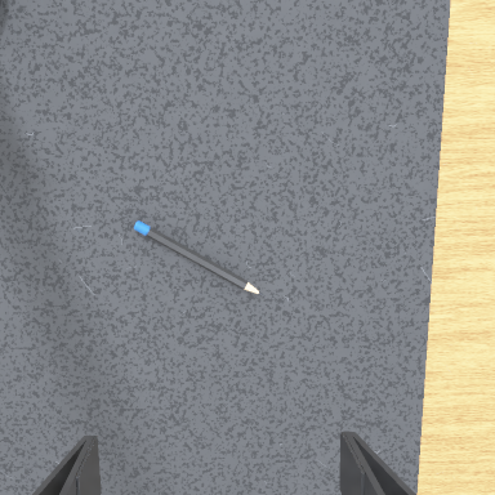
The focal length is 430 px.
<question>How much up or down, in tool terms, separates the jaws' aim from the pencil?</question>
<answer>0.012 m up</answer>
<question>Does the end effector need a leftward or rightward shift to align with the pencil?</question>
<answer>left</answer>
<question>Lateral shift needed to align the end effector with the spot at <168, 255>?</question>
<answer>0.040 m left</answer>
